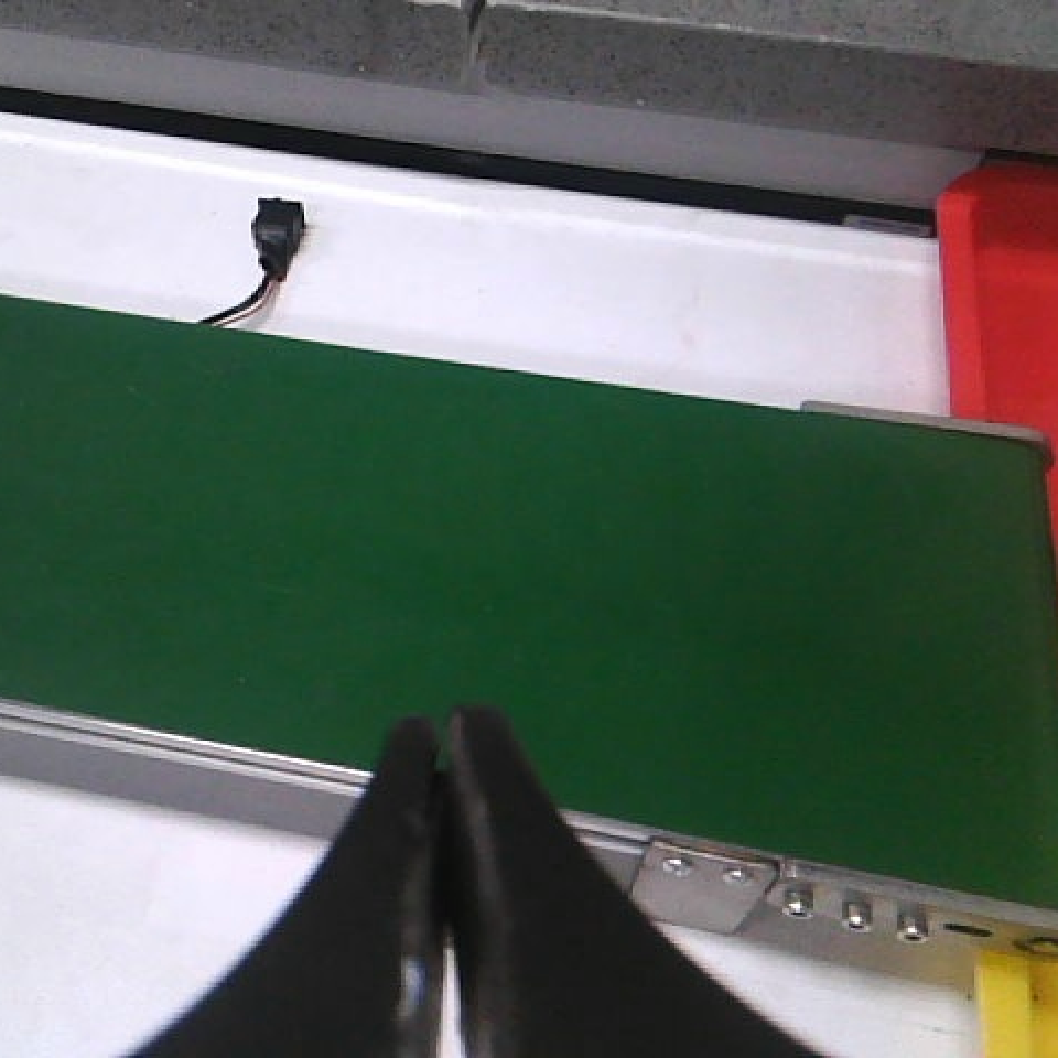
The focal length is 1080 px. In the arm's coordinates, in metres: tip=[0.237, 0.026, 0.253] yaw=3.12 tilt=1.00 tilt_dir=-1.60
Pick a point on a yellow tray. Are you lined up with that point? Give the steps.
Yellow tray: pixel (1043, 1008)
Spot straight below the gripper: below the image
Gap right in the image ≈ 0.172 m
Gap up in the image ≈ 0.028 m
Image right, in the arm's axes = (cos(yaw), sin(yaw)) = (cos(3.12), sin(3.12)) = (-1.000, 0.022)
Image up, in the arm's axes = (-sin(yaw), cos(yaw)) = (-0.022, -1.000)
Move = gap right × image right + gap up × image up = 0.172 × (-1.000, 0.022) + 0.028 × (-0.022, -1.000) = (-0.173, -0.024) m
Goal = tip + move = (0.237, 0.026) + (-0.173, -0.024) = (0.064, 0.002) m
Distance to move = √((-0.173)² + (-0.024)²) = 0.175 m
Lined up (within 0.02 m)? 0.175 ≥ 0.02, so no
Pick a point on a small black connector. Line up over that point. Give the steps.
Small black connector: pixel (278, 225)
Spot straight below the gripper: below the image
Gap right in the image ≈ -0.074 m
Gap up in the image ≈ 0.354 m
Image right, in the arm's axes = (cos(yaw), sin(yaw)) = (cos(3.12), sin(3.12)) = (-1.000, 0.022)
Image up, in the arm's axes = (-sin(yaw), cos(yaw)) = (-0.022, -1.000)
Move = gap right × image right + gap up × image up = -0.074 × (-1.000, 0.022) + 0.354 × (-0.022, -1.000) = (0.066, -0.356) m
Goal = tip + move = (0.237, 0.026) + (0.066, -0.356) = (0.303, -0.330) m
Distance to move = √(0.066² + (-0.356)²) = 0.362 m
Lined up already (within 0.02 m)? 0.362 ≥ 0.02, so no
